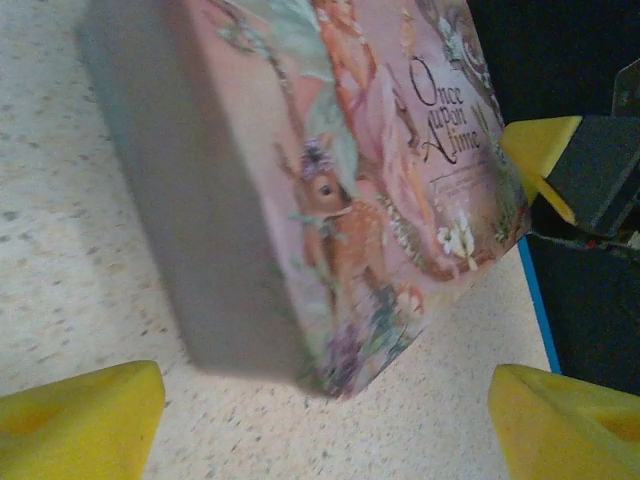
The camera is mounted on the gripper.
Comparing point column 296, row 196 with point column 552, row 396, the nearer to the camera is point column 552, row 396.
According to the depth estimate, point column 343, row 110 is 6 inches from the camera.
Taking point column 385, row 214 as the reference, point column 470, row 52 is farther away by 4 inches.
